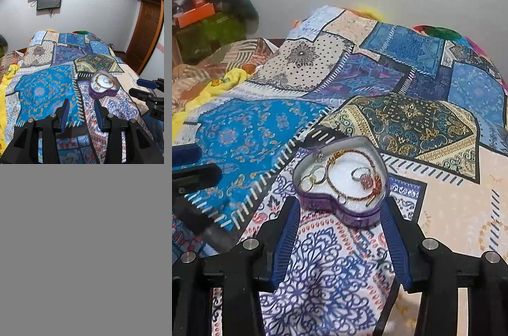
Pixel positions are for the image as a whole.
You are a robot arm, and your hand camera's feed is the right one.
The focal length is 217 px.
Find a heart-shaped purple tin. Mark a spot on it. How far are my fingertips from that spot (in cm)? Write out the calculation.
Where the fingertips would meet: at (338, 209), depth ≈ 12.9 cm
Heart-shaped purple tin: at (344, 212), depth ≈ 19.7 cm
Forward = object depth − fingertip depth = 19.7 − 12.9 = 6.8 cm
Right of the fingertips ≈ 0.6 cm
Down from the fingertips ≈ 2.2 cm
Distance = √(forward² + right² + down²) = √(6.8² + 0.6² + 2.2²) = 7.2 cm
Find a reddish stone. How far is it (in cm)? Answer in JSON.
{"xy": [365, 179], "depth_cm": 22.2}
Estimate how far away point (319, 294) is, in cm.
15.6
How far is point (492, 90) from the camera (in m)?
0.529
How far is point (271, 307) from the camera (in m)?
0.148
